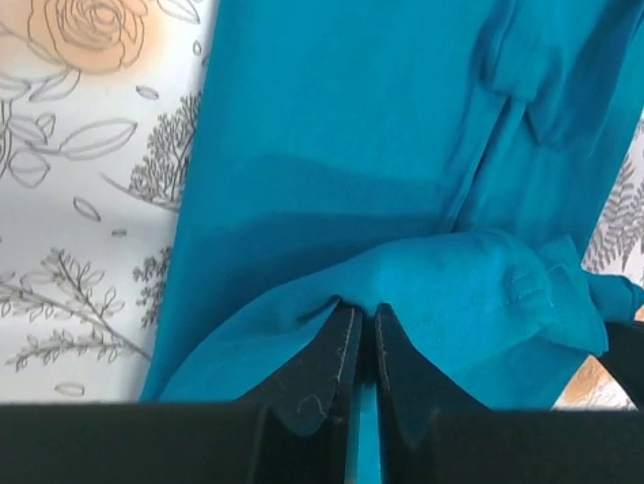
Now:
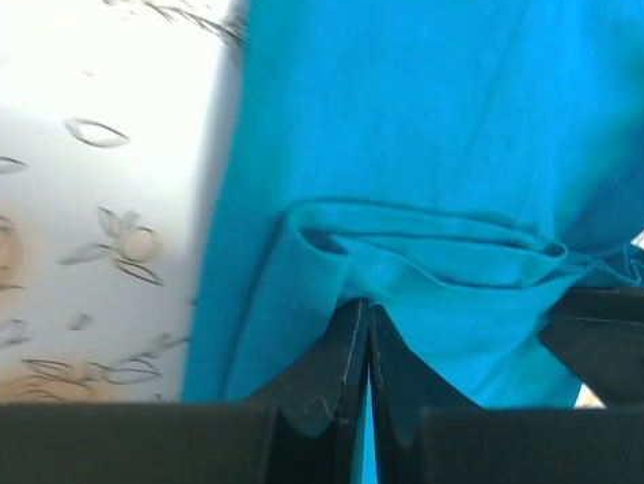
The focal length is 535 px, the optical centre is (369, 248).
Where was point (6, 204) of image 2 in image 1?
out of view
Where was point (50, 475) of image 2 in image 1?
on the gripper
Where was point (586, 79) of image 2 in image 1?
out of view
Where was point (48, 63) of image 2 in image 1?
out of view
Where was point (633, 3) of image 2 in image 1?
out of view
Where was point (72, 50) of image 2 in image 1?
out of view
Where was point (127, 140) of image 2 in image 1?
out of view
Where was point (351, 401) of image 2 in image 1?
on the gripper
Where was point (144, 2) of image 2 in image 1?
out of view
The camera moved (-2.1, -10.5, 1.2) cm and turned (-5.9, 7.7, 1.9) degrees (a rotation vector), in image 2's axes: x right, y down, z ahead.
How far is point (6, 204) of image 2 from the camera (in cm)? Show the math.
In image 1: out of view, so can't triangulate
Estimated depth ≈ 8.7 cm
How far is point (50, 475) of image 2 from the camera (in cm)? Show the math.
In image 1: it moves with the camera, so can't triangulate
Estimated depth ≈ 3.0 cm
